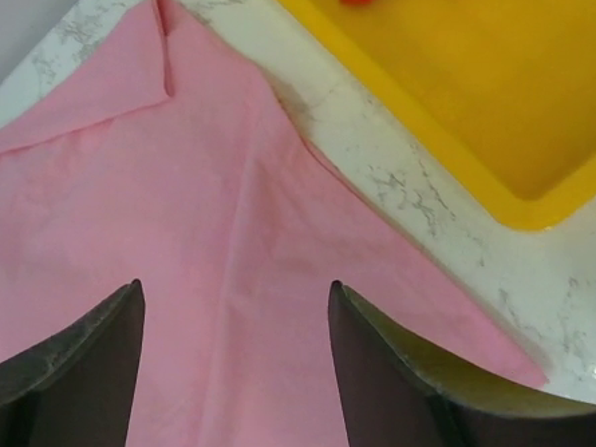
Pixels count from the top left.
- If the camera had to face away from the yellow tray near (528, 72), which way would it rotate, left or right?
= left
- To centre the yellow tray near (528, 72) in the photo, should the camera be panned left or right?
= right
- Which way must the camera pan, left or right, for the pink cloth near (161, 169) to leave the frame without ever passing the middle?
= right
